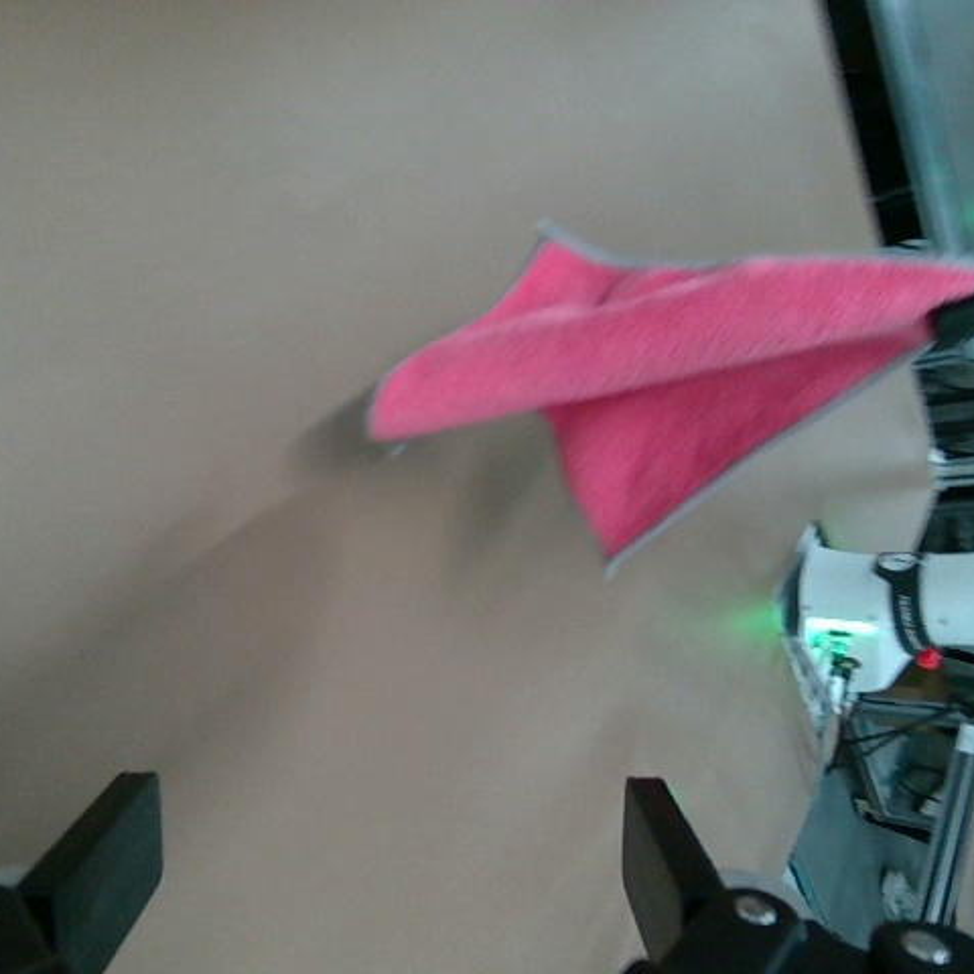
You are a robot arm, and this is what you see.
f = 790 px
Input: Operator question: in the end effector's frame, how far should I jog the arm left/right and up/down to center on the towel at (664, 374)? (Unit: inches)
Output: The alignment correction needed for the towel at (664, 374) in the tool frame is 5.0 in to the right and 4.1 in up.
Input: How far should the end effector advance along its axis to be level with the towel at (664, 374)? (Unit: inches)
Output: The remaining forward travel before the fingers are even with the towel at (664, 374) is 10.7 in.
